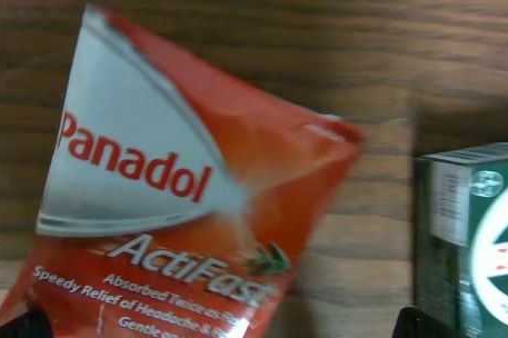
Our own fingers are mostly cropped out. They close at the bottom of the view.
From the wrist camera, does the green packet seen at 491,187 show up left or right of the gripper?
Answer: right
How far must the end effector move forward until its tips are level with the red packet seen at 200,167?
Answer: 1.1 centimeters
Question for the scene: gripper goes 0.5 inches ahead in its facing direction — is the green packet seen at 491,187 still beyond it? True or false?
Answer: true
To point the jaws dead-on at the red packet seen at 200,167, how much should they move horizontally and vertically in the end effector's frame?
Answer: left by 0.2 centimeters / up by 4.1 centimeters
